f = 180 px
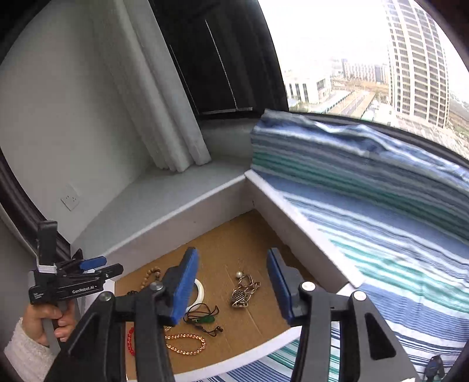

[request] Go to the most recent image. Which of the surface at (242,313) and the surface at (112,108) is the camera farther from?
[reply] The surface at (112,108)
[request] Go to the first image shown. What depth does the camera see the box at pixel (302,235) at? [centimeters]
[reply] Approx. 25.4 centimetres
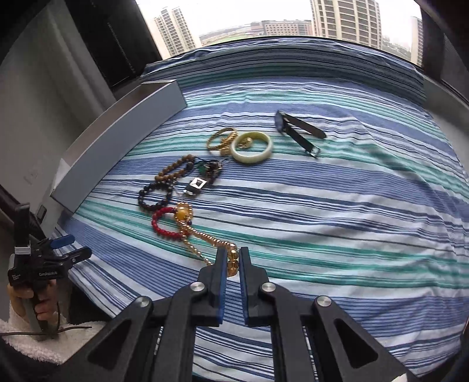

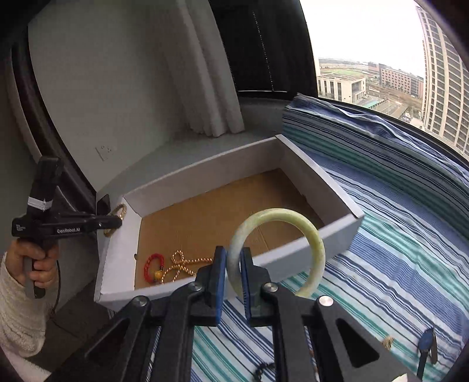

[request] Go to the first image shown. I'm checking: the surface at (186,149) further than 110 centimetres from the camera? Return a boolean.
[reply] False
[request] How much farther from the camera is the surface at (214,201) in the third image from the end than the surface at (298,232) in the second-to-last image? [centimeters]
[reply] 17.1 centimetres
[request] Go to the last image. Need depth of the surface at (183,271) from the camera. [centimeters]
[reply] Approx. 34.4 centimetres
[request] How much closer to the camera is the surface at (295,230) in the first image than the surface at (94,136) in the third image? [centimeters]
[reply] 37.7 centimetres
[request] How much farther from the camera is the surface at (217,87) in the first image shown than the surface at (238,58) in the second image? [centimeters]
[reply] 14.2 centimetres
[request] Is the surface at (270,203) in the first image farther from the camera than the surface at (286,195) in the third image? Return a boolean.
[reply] False
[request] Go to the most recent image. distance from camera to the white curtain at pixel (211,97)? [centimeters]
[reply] Approx. 64.2 centimetres
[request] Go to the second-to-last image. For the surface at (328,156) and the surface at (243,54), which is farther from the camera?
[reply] The surface at (243,54)
